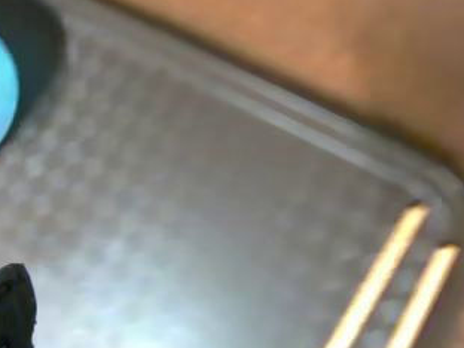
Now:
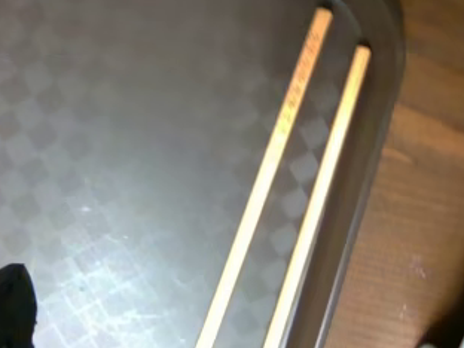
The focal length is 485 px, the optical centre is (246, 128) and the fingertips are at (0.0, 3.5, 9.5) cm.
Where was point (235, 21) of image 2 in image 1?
[337, 200]
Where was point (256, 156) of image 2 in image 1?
[334, 320]
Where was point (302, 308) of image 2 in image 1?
out of view
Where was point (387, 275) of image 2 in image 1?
out of view
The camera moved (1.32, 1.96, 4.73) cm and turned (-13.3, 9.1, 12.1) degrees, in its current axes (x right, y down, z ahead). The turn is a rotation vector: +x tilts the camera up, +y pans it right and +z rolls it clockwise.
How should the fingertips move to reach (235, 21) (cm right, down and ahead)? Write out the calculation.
In image 1: (337, 200)
Lens distortion: small
Corrected for the turn = (337, 200) rotated by (13.3, -9.1, -12.1) degrees = (260, 75)
Shift in y = 75 - 21 = 54 px
Pixels from centre = 75 - 128 = -53 px
Depth = (focal length * move down - pixels from centre * move ahead) / shift = (485 * 1.96 - (-53) * 4.73) / 54 = (950.6 - (-250.69)) / 54 = 1201.29 / 54 = 22.2 cm
Right of the camera = (x - centre x) * depth / focal length = (235 - 246) * 22.2 / 485 = -0.5 cm
Down from the camera = (y - centre y) * depth / focal length = (21 - 128) * 22.2 / 485 = -4.9 cm
Offset = (right, down, depth) - fingertips = (-0.5, -4.9, 22.2) - (0.0, 3.5, 9.5) = (-0.5, -8.4, 12.7) cm
Between the fingers? no
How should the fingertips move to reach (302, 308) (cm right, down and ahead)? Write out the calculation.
In image 1: out of view, so can't triangulate
Estimated depth ≈ 23.4 cm
Right of the camera = (x - centre x) * depth / focal length = (302 - 246) * 23.4 / 485 = 2.7 cm
Down from the camera = (y - centre y) * depth / focal length = (308 - 128) * 23.4 / 485 = 8.7 cm
Offset = (right, down, depth) - fingertips = (2.7, 8.7, 23.4) - (0.0, 3.5, 9.5) = (2.7, 5.2, 13.9) cm
Between the fingers? no
